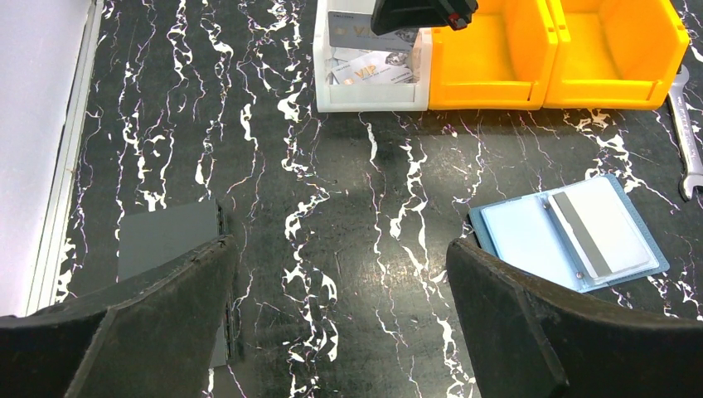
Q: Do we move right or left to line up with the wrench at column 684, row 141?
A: Right.
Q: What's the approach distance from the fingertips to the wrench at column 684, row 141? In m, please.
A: Around 0.212 m forward.
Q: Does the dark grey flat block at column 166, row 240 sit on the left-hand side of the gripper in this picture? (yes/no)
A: yes
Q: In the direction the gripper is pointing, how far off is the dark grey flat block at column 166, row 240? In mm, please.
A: Roughly 112 mm.
